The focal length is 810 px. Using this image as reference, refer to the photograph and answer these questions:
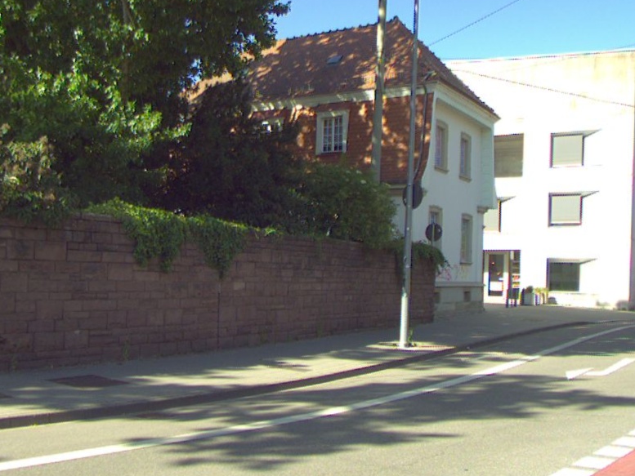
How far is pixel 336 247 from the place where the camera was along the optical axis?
20.7 m

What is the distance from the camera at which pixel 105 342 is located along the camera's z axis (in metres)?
13.0

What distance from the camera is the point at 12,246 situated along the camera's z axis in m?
11.5

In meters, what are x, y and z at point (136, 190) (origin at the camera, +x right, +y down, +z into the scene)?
(-3.74, -0.96, 16.56)

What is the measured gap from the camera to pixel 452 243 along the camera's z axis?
32.2 metres

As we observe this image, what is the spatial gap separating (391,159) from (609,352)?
11.8 m

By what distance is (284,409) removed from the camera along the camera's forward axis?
10.0m

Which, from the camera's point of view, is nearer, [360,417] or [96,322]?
[360,417]

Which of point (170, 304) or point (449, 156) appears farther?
point (449, 156)

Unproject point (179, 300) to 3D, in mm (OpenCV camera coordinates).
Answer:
(-2534, 1093, 14730)

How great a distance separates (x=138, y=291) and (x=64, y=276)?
173 centimetres

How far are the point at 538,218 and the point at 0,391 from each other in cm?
4335

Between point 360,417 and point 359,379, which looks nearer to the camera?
point 360,417

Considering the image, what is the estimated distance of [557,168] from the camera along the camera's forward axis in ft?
162

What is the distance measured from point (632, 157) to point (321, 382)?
39011 millimetres

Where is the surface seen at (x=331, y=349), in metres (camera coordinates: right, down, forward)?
(0.25, 2.19, 16.70)

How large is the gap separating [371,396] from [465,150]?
2294 centimetres

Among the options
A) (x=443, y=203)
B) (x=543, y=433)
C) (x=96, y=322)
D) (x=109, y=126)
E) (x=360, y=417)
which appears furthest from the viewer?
(x=443, y=203)

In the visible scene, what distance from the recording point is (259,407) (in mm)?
10205

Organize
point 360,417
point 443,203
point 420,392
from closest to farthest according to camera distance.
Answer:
point 360,417
point 420,392
point 443,203

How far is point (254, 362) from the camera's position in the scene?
45.8 feet

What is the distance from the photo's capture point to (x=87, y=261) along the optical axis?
12.7 meters

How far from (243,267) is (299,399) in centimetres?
598
